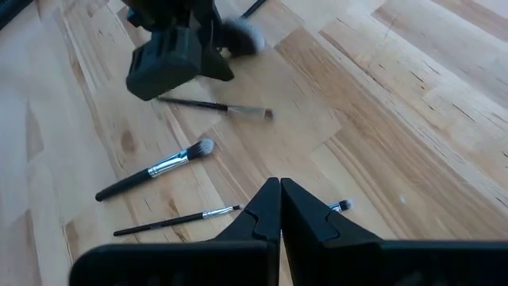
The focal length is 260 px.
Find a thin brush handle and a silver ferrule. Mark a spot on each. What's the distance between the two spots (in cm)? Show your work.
Thin brush handle: pixel (196, 217), depth: about 24.0 cm
Silver ferrule: pixel (177, 159), depth: about 26.1 cm
Gap across the image: about 5.8 cm
Depth gap = 26.1 - 24.0 = 2.1 cm
Straight-line distance = sqrt(gap across the image^2 + depth gap^2) = sqrt(5.8^2 + 2.1^2) = 6.2 cm
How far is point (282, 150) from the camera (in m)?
0.23
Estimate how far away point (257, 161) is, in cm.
24.0
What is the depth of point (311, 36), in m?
0.27
